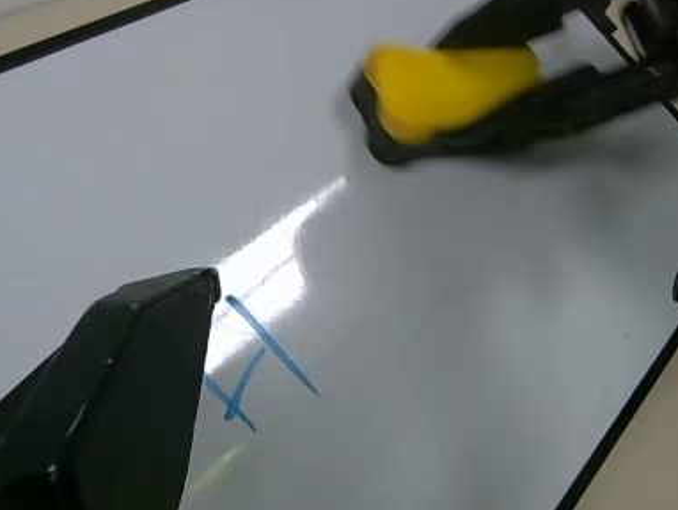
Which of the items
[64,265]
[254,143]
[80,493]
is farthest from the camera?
[254,143]

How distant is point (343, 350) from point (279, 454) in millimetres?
33

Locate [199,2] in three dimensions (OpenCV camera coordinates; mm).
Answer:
(-44, -79, 221)

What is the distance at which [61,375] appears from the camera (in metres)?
0.070

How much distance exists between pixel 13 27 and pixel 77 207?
390mm

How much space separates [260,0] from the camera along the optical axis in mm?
231

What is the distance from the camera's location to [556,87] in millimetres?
212

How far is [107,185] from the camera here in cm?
18.8

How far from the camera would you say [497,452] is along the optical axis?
7.96 inches

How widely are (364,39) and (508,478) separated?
0.151m

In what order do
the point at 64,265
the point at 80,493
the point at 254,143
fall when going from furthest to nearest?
the point at 254,143 → the point at 64,265 → the point at 80,493

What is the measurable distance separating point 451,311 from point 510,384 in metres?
0.028

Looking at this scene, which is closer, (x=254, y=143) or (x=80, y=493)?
(x=80, y=493)

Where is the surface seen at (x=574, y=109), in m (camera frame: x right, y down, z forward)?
(0.071, -0.044, 0.207)

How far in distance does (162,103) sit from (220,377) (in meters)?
0.080

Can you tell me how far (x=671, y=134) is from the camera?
285 millimetres

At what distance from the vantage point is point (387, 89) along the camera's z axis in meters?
0.214

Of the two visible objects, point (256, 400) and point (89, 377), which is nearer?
point (89, 377)

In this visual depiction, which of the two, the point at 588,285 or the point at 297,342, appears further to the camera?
the point at 588,285

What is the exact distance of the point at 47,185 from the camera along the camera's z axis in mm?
182

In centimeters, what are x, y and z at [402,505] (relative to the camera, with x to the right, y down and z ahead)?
(1.7, 6.6, 18.7)

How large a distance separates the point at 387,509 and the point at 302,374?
0.137ft

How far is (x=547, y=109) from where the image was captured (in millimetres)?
209
